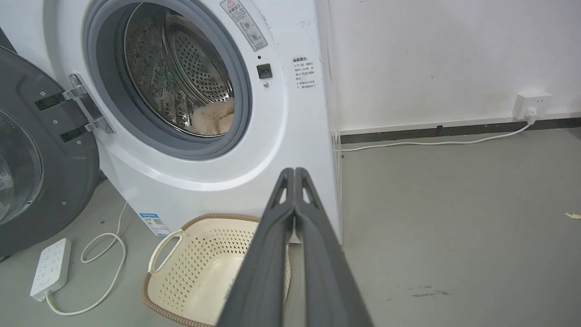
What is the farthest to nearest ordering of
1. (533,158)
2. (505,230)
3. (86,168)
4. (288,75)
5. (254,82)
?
(533,158)
(505,230)
(86,168)
(254,82)
(288,75)

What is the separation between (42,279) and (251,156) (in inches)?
33.06

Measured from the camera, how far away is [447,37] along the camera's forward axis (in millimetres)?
701

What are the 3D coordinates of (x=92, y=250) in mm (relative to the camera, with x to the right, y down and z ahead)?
(-712, 329, 788)

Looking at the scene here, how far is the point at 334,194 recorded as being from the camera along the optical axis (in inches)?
18.63

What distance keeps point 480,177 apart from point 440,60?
16.18 inches

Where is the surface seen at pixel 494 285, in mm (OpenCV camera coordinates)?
(448, 271, 456)

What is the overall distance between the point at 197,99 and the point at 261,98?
481mm

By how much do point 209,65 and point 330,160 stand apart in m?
0.59

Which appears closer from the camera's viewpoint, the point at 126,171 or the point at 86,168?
the point at 86,168

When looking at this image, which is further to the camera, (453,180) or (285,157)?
(453,180)

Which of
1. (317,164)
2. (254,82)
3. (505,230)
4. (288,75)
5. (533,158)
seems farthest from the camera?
(533,158)

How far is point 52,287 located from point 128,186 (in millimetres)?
451

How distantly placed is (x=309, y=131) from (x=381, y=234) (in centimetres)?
40.8

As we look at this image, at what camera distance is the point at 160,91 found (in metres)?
0.61

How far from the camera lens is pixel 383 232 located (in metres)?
0.62

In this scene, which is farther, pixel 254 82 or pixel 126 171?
pixel 126 171

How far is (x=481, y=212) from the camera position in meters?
0.60

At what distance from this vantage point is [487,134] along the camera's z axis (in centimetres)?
84.0

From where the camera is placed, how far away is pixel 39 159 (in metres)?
0.44

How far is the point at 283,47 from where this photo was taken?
32.2 centimetres

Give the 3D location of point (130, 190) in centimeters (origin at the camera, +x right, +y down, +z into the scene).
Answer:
(-43.6, 8.2, 61.2)

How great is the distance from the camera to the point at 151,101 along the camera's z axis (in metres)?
0.56
